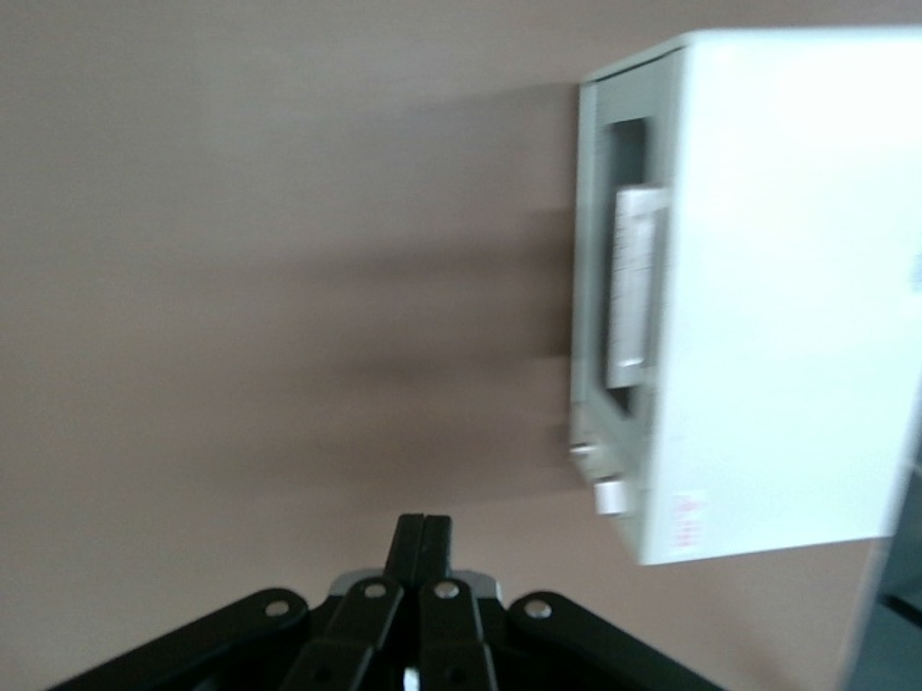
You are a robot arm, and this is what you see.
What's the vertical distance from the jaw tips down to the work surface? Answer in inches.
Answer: The drop is 15.5 in.
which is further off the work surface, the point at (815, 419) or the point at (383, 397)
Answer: The point at (815, 419) is higher.
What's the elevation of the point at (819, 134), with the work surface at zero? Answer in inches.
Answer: It's 8.2 in up.
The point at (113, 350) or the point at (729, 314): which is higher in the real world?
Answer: It's the point at (729, 314).
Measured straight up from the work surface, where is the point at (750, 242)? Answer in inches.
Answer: Its height is 8.2 in.
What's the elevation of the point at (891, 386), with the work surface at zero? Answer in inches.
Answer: Its height is 8.2 in.
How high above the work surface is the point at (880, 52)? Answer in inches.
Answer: Its height is 8.2 in.
